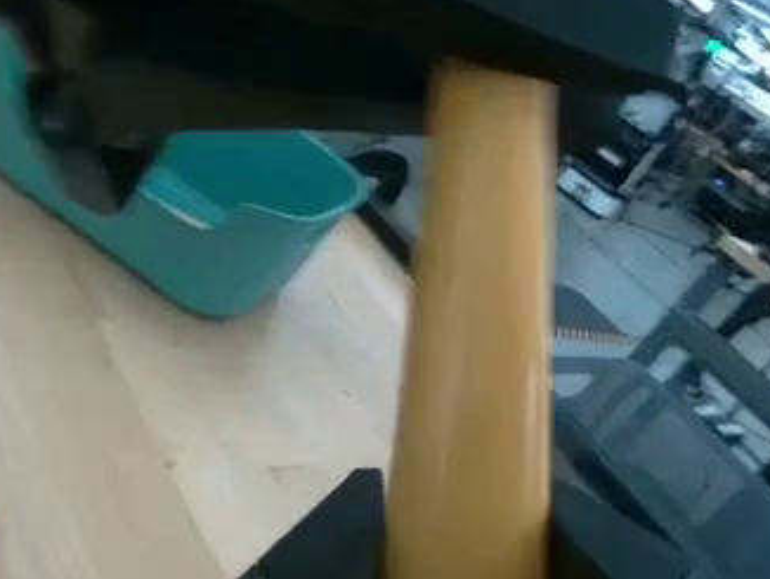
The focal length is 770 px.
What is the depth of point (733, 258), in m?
2.590
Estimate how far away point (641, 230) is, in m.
5.114
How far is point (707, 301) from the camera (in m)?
2.773
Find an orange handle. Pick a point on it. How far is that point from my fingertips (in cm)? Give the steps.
Where the fingertips would meet: pixel (446, 495), depth ≈ 10.9 cm
Orange handle: pixel (468, 488), depth ≈ 8.5 cm
Forward = object depth - fingertip depth = 8.5 - 10.9 = -2.4 cm
Right of the fingertips ≈ 0.0 cm
Down from the fingertips ≈ -0.5 cm
Straight-line distance = √(forward² + right² + down²) = √((-2.4)² + 0.0² + (-0.5)²) = 2.5 cm
